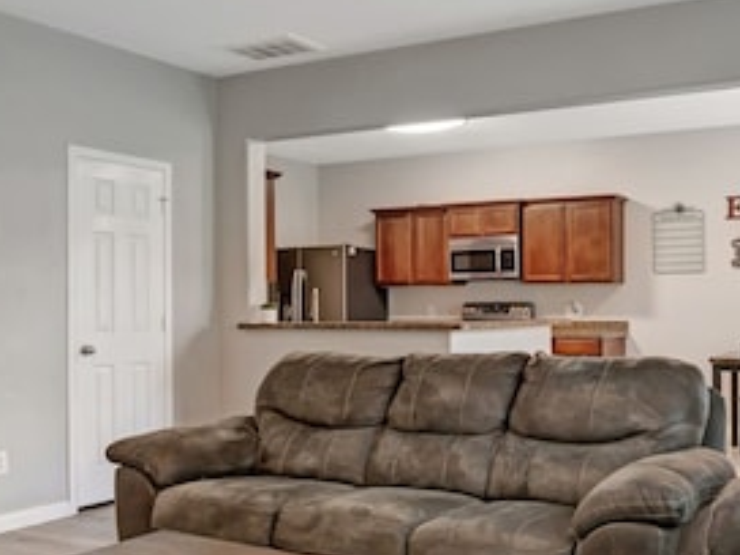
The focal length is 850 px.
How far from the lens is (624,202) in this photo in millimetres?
7311

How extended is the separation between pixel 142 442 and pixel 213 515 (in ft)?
1.63

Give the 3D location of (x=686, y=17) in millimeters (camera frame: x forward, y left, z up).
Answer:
(4125, -1594, 1307)

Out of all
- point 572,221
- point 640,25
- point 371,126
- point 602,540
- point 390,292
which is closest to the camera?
point 602,540

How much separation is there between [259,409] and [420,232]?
4.63m

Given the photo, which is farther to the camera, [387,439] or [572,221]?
[572,221]

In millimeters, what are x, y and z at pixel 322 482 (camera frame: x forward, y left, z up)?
(3411, 171, -815)

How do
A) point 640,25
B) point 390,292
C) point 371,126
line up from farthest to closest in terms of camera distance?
1. point 390,292
2. point 371,126
3. point 640,25

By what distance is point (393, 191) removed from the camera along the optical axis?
866 centimetres

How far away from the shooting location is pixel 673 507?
2.24m

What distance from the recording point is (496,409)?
3.26 meters

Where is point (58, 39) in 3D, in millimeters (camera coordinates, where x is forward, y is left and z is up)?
(5163, 1654, 1295)

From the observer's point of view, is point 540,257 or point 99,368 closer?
point 99,368

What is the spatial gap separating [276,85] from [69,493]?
2.76 m

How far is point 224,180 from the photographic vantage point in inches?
236

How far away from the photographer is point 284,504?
3128mm

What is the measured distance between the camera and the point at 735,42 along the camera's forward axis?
3976 mm

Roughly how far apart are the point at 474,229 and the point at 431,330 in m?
3.49

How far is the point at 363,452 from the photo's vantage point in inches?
136

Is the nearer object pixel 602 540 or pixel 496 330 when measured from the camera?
pixel 602 540

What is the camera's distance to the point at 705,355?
686 cm

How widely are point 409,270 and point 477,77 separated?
3715mm

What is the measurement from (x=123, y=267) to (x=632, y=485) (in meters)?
3.87
